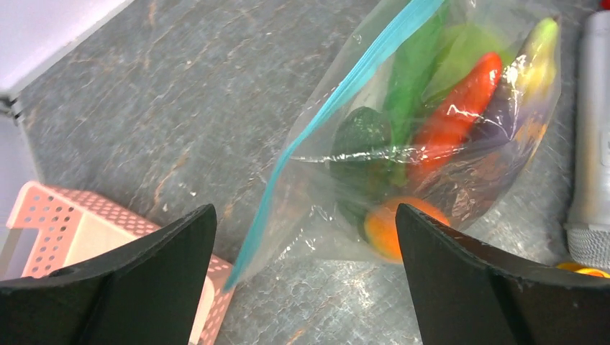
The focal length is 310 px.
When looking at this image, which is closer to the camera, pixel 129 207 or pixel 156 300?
pixel 156 300

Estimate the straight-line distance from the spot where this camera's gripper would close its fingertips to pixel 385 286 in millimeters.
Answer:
228

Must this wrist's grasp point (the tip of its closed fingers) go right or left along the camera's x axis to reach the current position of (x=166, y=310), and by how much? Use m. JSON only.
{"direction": "left", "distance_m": 0.043}

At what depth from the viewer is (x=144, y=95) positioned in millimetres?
450

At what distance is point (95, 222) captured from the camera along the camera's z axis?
0.444m

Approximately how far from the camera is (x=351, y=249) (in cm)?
34.5

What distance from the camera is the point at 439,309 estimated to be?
10.1cm

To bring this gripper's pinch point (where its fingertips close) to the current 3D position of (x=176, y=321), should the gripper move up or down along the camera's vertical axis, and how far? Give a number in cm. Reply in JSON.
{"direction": "down", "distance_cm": 3.1}

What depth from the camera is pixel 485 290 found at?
0.075 m

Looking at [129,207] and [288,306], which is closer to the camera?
[288,306]

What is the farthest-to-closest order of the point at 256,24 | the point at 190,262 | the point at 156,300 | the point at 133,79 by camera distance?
the point at 133,79
the point at 256,24
the point at 190,262
the point at 156,300

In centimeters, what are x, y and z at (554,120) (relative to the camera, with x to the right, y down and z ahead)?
(24.6, -5.3, 31.0)

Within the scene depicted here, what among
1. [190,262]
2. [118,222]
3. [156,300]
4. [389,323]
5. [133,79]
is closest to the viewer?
[156,300]

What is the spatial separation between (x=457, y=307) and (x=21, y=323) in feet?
0.323

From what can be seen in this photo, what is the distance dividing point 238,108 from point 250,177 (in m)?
0.093

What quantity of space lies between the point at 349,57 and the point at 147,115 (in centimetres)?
29.6

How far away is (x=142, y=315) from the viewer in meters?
0.083

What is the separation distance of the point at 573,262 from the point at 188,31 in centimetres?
53.3

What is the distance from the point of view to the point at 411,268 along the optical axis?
0.129 m

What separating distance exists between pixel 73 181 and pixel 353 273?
439 millimetres

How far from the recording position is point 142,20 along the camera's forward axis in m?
0.468

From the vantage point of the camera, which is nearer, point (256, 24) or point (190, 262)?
point (190, 262)

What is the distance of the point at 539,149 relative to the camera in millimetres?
311

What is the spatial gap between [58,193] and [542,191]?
533mm

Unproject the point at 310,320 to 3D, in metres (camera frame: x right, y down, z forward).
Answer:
(0.000, 0.167, 0.352)

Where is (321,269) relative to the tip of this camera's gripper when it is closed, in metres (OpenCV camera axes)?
(0.015, 0.091, 0.206)

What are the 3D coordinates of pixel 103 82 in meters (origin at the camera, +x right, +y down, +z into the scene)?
(-0.319, -0.141, 0.475)
